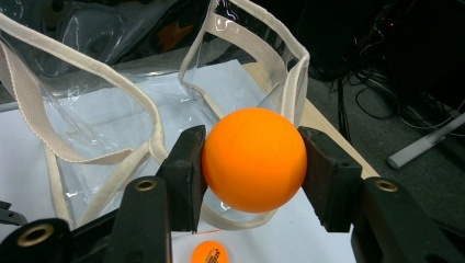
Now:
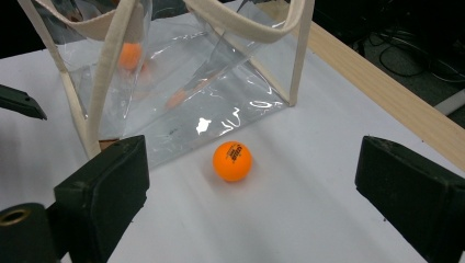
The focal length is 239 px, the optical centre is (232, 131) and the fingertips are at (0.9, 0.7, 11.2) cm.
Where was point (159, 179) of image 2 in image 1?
out of view
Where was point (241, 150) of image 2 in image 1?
[219, 256]
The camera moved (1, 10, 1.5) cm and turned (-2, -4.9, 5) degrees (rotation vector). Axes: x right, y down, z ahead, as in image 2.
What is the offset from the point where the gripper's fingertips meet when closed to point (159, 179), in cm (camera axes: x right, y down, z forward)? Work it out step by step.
Match in image 1: out of view, so can't triangulate
Depth ≈ 25.0 cm
Right of the camera = (x - centre x) × depth / focal length = (159 - 232) × 25.0 / 239 = -7.6 cm
Down from the camera = (y - centre y) × depth / focal length = (179 - 131) × 25.0 / 239 = 5.0 cm
Offset = (right, down, depth) - fingertips = (-7.6, 5.0, 25.0) - (0.9, 0.7, 11.2) = (-8.5, 4.3, 13.8) cm
Would closing now pinch that exact spot? no
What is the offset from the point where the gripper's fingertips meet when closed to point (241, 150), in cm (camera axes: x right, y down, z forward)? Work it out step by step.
Match in image 1: (219, 256)
Lens distortion: small
Without the rotation = (219, 256) rotated by (2, 4.9, -5) degrees = (250, 245)
Shift in y = 245 - 150 = 95 px
Pixels from centre = 245 - 131 = 114 px
Depth = (focal length × move down - pixels from centre × move ahead) / shift = (239 × 10 - 114 × 1.5) / 95 = (2390 - 171) / 95 = 2219 / 95 = 23.4 cm
Right of the camera = (x - centre x) × depth / focal length = (241 - 232) × 23.4 / 239 = 0.9 cm
Down from the camera = (y - centre y) × depth / focal length = (150 - 131) × 23.4 / 239 = 1.9 cm
Offset = (right, down, depth) - fingertips = (0.9, 1.9, 23.4) - (0.9, 0.7, 11.2) = (0.0, 1.2, 12.2) cm
Would closing now pinch that exact spot? no
